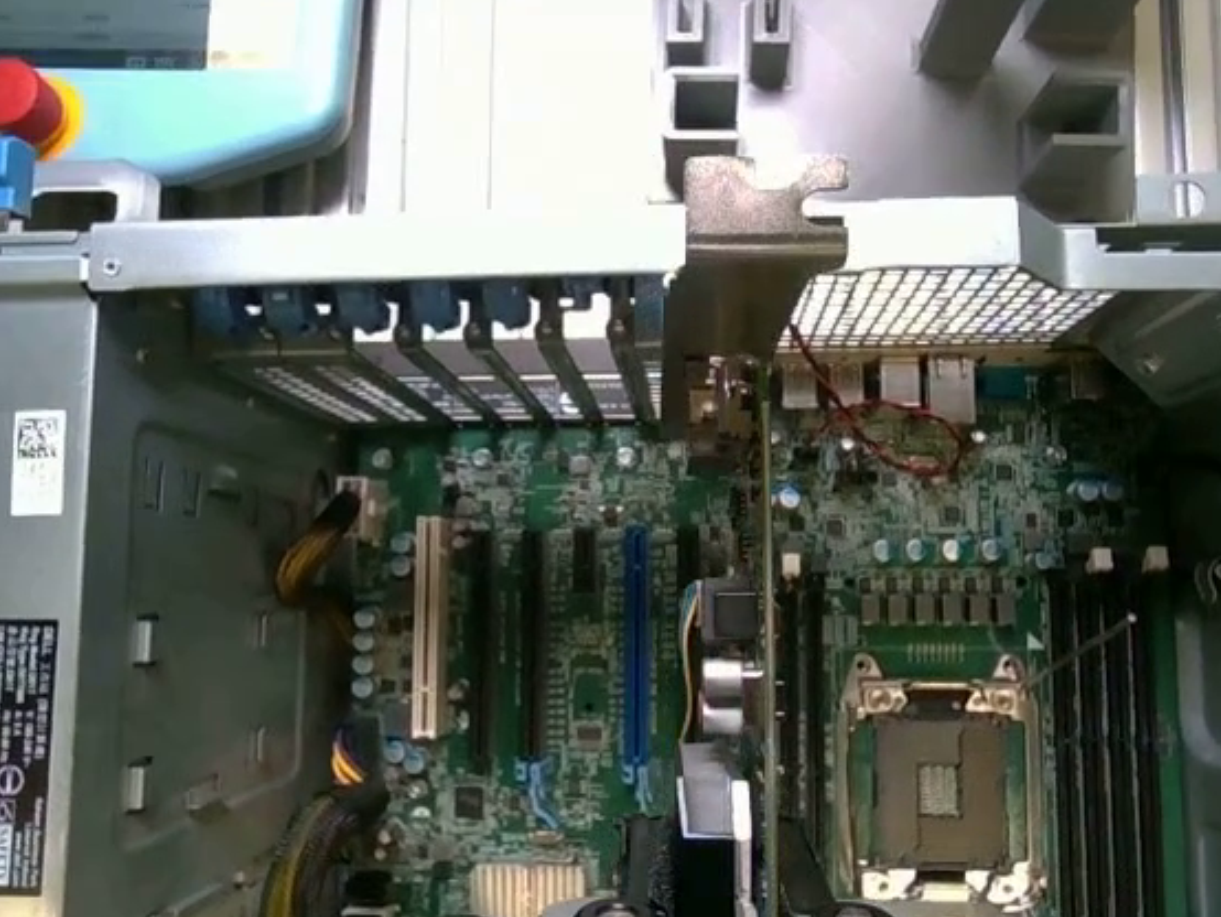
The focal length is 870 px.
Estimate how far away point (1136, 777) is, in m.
0.326
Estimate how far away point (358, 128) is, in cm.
39.2
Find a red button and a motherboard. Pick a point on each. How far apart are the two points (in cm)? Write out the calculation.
Red button: at (14, 100), depth ≈ 34.0 cm
Motherboard: at (979, 735), depth ≈ 33.1 cm
Gap across the image ≈ 45.3 cm
Depth gap = 34.0 - 33.1 = 0.9 cm
Distance = √(gap across the image² + depth gap²) = √(45.3² + 0.9²) = 45.3 cm
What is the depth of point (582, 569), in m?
0.342
